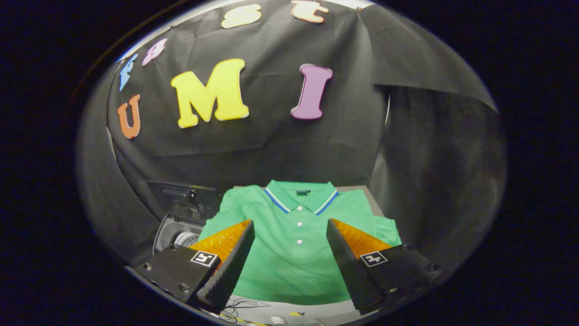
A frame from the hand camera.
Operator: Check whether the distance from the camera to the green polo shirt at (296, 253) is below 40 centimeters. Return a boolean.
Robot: true
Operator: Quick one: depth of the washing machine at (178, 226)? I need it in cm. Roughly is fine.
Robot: 43 centimeters
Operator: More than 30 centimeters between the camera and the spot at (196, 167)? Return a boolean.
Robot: true
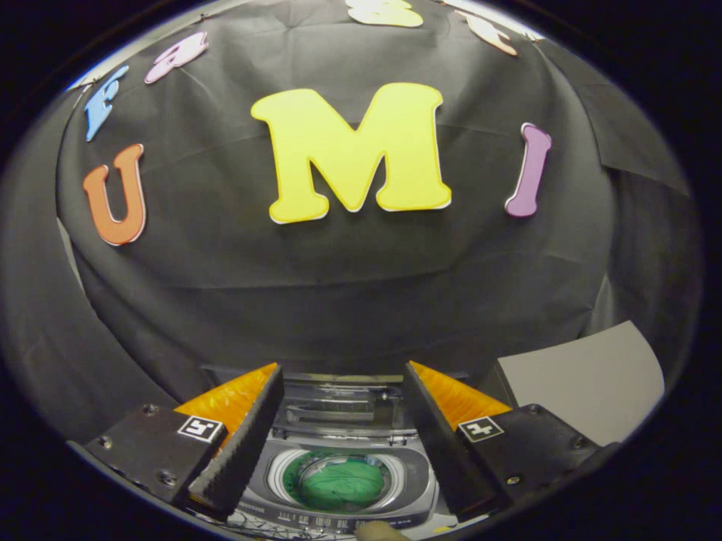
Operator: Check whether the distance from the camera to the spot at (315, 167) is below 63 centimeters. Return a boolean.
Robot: true
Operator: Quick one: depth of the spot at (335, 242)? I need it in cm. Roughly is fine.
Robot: 49 centimeters
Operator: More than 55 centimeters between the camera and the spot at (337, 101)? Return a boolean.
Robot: false
